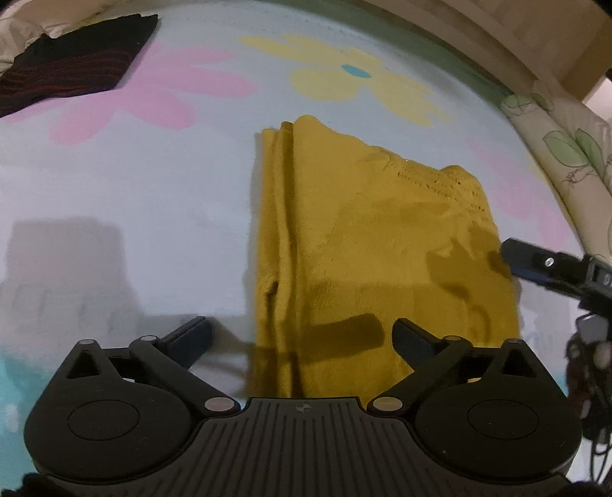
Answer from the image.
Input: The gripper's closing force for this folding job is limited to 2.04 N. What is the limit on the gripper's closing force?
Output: 2.04 N
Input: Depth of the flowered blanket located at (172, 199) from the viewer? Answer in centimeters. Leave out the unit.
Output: 16.4
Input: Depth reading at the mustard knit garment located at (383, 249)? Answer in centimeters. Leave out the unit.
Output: 16.6
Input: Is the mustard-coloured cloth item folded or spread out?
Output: Folded
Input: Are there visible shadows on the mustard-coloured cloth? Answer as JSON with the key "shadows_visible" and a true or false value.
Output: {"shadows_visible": true}
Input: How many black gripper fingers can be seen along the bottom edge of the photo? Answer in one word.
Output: Two
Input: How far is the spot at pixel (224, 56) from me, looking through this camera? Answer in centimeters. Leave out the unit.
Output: 27.0
